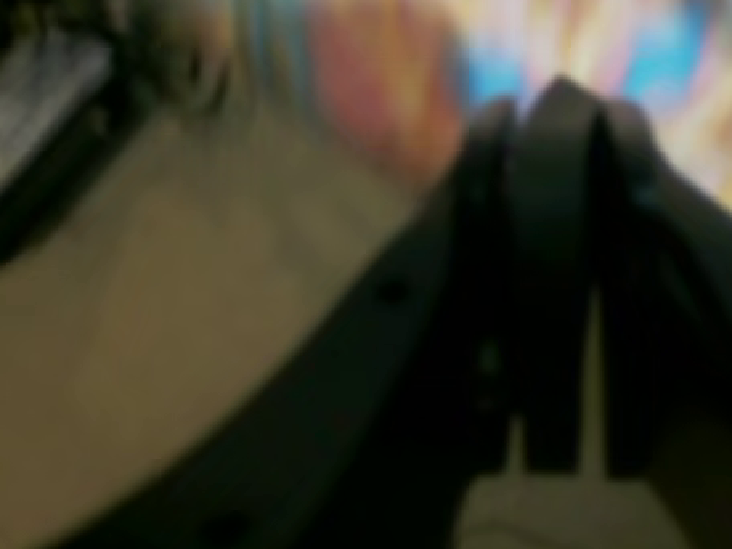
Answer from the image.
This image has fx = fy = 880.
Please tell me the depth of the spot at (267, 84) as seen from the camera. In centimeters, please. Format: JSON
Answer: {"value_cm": 15.8}
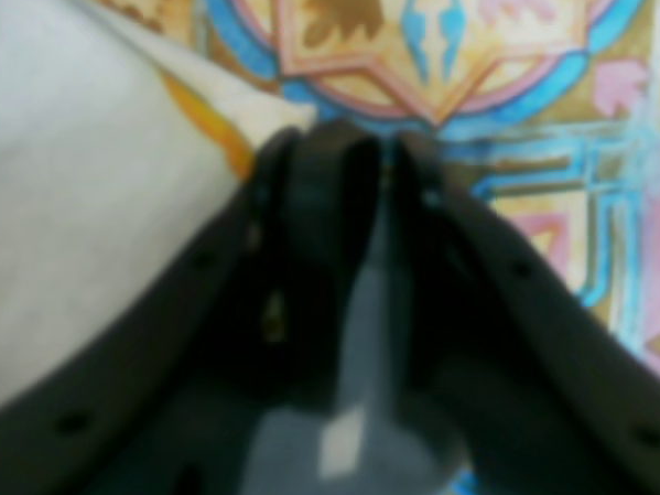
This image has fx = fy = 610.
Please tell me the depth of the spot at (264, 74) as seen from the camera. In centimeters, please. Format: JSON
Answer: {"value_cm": 11.1}
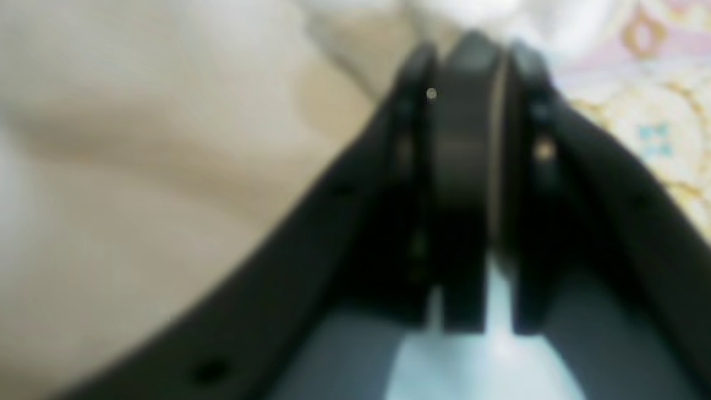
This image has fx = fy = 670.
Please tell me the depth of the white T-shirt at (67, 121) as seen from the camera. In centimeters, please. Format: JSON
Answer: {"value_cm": 17.0}
